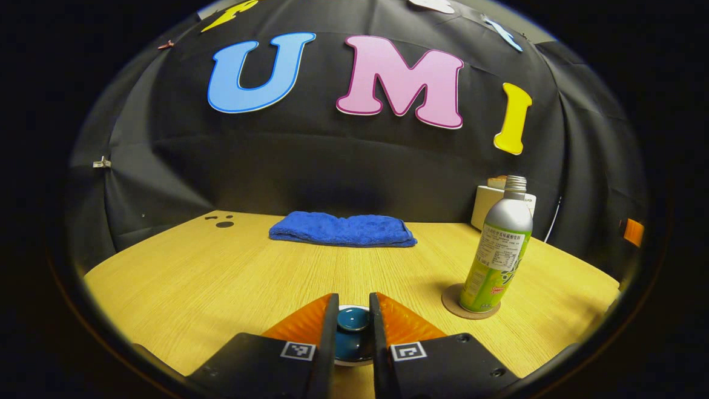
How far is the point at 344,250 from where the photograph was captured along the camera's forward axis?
0.38 meters

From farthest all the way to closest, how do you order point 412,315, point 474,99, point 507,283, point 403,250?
point 474,99, point 403,250, point 507,283, point 412,315

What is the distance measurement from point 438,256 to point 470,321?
0.691 ft

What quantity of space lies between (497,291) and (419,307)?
100mm

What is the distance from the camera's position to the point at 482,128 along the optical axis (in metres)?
0.48

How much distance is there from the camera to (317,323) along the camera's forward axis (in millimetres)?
90

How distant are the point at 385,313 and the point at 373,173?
0.46m

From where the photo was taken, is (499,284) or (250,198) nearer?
(499,284)

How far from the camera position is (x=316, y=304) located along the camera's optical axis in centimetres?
11.6

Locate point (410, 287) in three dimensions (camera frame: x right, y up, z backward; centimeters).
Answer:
(8.2, -14.6, -24.5)

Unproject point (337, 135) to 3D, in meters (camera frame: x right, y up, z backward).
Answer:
(-0.045, 0.195, -0.488)

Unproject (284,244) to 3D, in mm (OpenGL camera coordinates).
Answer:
(-152, -109, -385)

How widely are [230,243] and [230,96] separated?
1.516 feet

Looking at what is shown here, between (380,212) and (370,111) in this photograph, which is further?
(380,212)

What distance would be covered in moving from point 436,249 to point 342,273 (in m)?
0.23

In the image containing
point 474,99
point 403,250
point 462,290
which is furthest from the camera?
point 474,99

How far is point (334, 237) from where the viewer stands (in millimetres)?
406

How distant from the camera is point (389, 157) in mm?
516

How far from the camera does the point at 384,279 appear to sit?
0.27 meters

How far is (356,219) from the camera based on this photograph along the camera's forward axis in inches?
21.29

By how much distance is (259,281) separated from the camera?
0.766 ft

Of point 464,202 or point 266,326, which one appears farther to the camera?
point 464,202

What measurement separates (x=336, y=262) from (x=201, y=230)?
379mm
